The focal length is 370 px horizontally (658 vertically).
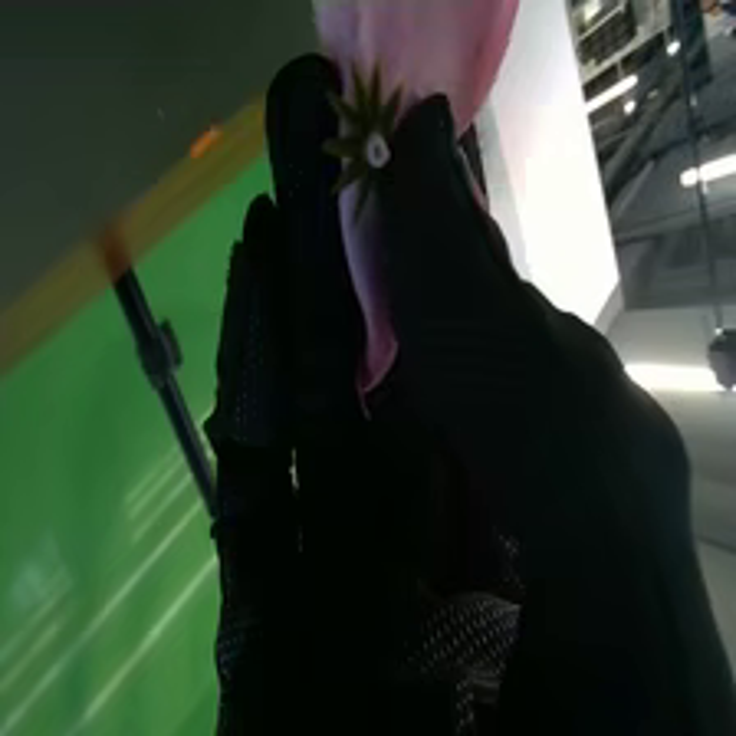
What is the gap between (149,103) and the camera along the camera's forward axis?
200 millimetres

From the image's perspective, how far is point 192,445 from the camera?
15.67 inches

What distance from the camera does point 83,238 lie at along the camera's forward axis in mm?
254

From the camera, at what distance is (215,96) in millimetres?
246

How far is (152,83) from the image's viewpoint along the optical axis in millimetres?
190

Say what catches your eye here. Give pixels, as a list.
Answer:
- pink flower [445, 50]
